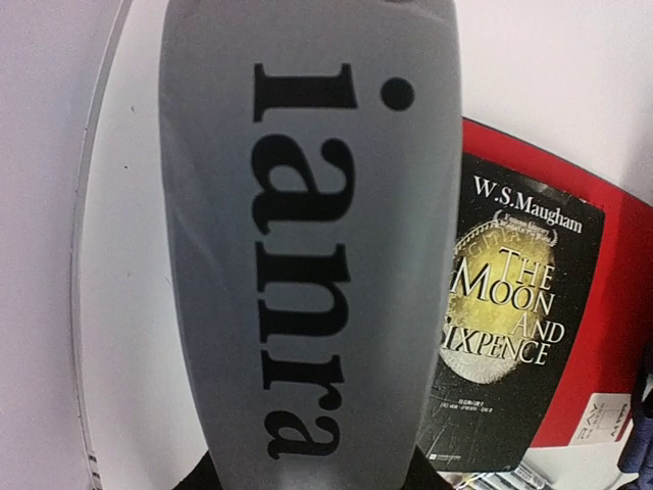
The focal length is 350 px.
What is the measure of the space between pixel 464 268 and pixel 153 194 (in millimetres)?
210

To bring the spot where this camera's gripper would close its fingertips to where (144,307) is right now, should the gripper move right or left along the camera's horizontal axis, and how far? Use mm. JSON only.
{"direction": "left", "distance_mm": 129}

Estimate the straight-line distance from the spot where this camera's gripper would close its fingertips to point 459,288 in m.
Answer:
0.14

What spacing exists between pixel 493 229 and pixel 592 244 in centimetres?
9.2

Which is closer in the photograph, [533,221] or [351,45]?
[351,45]

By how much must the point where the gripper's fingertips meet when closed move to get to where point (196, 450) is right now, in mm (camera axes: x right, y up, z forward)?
(-104, -130, 154)

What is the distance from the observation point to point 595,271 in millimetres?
217

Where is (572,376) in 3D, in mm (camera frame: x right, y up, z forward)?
(214, -115, 222)

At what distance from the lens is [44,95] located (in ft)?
0.57

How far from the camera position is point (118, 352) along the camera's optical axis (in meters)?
0.24

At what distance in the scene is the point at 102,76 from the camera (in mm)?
213

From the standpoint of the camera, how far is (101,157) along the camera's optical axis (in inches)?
8.61

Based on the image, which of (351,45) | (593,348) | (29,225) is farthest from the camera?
(593,348)

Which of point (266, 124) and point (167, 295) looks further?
point (167, 295)

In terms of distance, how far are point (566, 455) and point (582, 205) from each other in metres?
0.27

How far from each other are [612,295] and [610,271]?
2.2 centimetres

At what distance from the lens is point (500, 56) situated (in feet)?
0.68

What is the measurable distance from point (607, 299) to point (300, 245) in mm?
302

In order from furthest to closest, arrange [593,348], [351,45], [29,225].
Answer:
1. [593,348]
2. [29,225]
3. [351,45]

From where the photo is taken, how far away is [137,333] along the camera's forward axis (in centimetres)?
23.5

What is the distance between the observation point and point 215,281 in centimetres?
5.5

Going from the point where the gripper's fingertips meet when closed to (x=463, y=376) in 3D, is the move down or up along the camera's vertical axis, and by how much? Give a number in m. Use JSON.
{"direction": "down", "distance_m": 0.037}

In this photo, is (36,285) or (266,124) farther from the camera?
(36,285)

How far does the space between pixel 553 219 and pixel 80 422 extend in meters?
0.44

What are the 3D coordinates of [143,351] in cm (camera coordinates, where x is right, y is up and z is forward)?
(-13.5, -8.7, 23.7)

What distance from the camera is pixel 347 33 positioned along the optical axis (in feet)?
0.15

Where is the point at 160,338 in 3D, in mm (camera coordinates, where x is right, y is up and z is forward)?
(-117, -74, 235)
